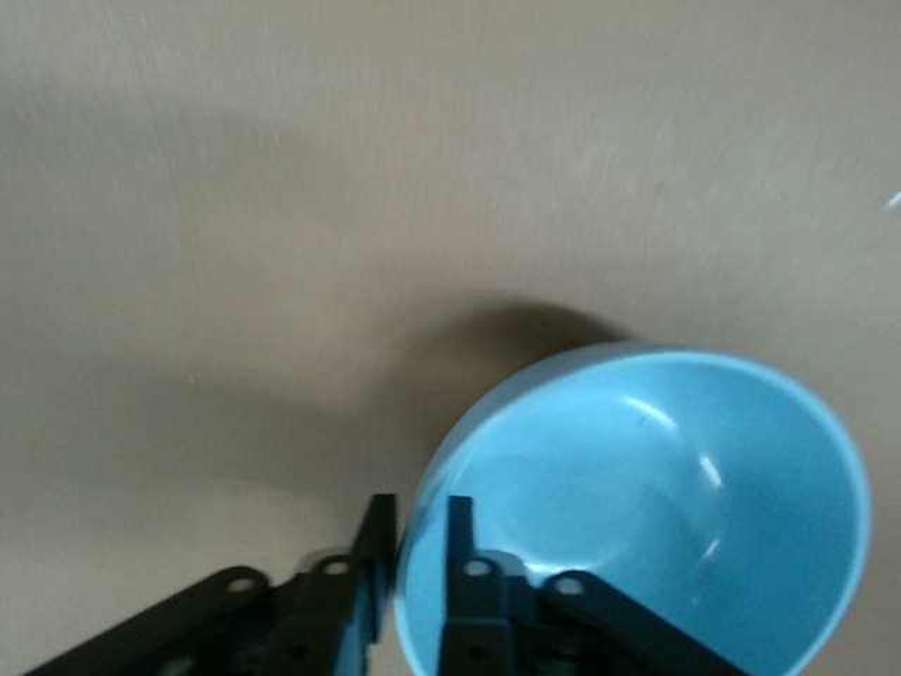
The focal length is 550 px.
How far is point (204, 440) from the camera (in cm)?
17.2
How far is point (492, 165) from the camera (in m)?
0.156
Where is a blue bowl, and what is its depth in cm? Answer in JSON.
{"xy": [690, 478], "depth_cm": 18.4}
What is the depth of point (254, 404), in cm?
17.0
